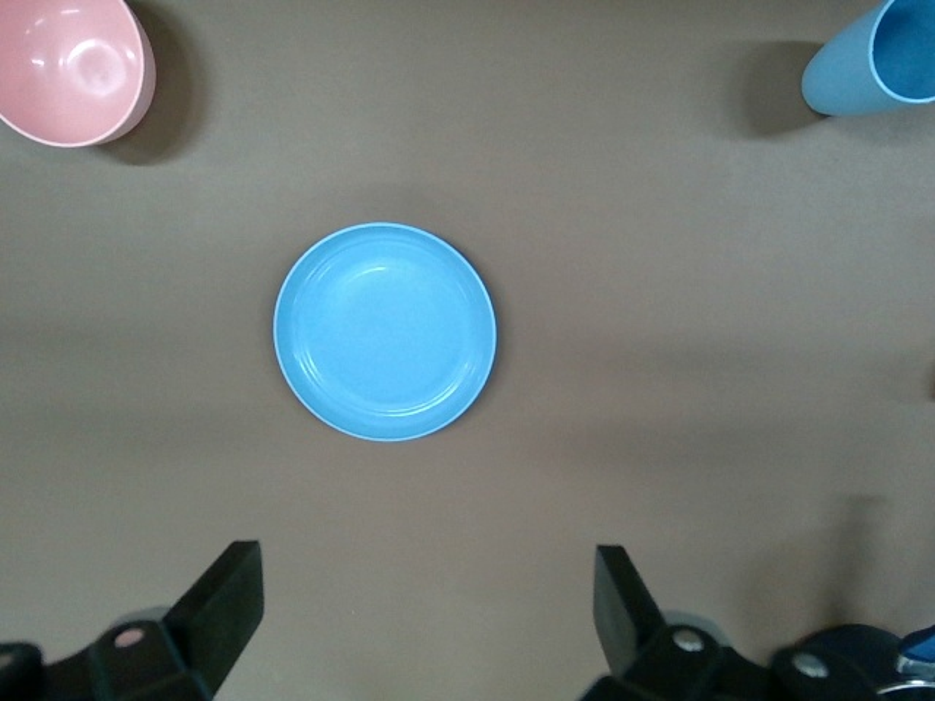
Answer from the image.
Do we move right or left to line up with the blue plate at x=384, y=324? left
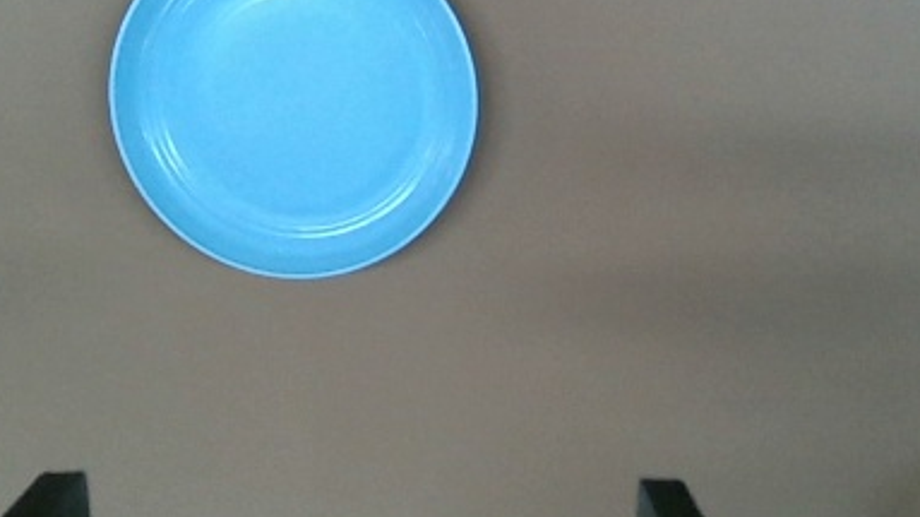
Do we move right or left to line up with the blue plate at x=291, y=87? left
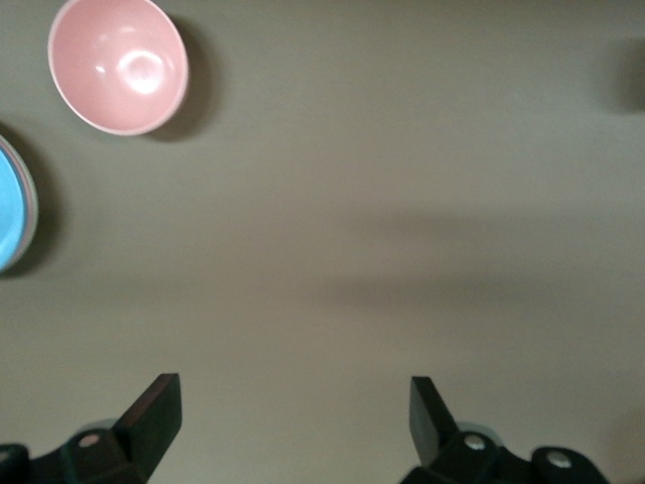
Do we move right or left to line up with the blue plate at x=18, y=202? left
